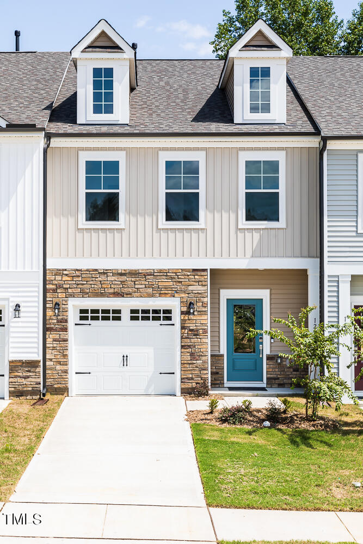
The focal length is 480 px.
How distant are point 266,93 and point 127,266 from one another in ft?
17.9

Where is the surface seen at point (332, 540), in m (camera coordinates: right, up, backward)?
(1.61, -2.86, -5.08)

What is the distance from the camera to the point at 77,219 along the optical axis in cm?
1114

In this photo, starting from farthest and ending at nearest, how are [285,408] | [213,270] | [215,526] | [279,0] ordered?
[279,0]
[213,270]
[285,408]
[215,526]

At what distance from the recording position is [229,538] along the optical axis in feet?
16.7

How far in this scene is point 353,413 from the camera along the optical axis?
32.6 ft

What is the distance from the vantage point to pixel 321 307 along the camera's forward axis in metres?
11.1

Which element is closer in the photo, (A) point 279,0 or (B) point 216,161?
(B) point 216,161

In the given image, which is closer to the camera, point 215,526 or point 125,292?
point 215,526

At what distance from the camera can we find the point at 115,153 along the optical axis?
36.7ft

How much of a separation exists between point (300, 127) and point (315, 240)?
2.74 m

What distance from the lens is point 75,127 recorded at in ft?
37.5

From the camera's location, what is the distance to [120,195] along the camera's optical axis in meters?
11.2

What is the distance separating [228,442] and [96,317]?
472cm

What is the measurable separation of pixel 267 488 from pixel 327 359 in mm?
3339

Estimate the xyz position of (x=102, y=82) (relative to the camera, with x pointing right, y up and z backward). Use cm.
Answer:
(-192, 462, -1162)

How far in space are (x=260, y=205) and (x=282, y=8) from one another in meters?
16.4

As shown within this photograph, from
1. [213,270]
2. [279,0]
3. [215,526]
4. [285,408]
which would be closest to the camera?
[215,526]

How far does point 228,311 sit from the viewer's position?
1223cm

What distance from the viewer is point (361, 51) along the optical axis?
22.7 m

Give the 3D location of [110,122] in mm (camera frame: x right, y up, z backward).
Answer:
(-1726, 3617, -11547)

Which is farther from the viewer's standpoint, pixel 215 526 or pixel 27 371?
pixel 27 371

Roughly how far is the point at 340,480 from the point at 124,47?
33.8 ft
